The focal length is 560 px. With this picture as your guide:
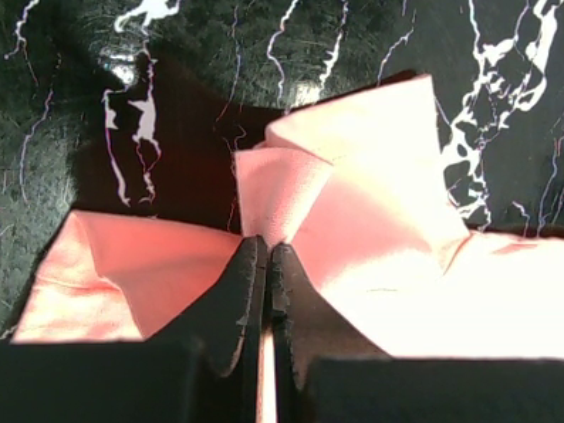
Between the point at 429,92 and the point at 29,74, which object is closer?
the point at 29,74

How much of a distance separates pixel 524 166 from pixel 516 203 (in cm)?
2.2

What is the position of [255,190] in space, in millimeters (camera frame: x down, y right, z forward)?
(-6, -7, 152)

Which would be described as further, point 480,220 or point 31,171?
point 480,220

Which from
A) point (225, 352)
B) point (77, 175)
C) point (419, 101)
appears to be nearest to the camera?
point (225, 352)

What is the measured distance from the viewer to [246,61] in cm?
20.2

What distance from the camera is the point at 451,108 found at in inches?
10.15

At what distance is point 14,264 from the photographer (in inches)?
7.70

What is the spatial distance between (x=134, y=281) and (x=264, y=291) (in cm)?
10.7

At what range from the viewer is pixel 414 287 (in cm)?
28.7

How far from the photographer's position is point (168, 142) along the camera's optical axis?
7.95 inches

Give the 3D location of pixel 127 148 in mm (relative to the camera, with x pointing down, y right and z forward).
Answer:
(-23, -55, 196)

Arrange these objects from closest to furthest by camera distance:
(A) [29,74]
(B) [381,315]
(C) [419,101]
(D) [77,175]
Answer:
(A) [29,74], (D) [77,175], (C) [419,101], (B) [381,315]

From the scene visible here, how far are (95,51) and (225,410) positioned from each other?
0.509ft

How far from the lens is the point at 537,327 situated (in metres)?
0.36

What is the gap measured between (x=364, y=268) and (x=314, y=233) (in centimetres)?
3.3

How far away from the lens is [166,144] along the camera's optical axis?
202mm

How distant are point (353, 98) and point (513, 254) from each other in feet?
0.49

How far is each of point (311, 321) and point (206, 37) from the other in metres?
0.13

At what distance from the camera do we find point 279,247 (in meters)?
0.13

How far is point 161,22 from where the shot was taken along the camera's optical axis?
0.18 m

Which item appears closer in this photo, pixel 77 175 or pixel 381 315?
pixel 77 175

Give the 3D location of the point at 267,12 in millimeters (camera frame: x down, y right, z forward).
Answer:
(-73, -5, 197)
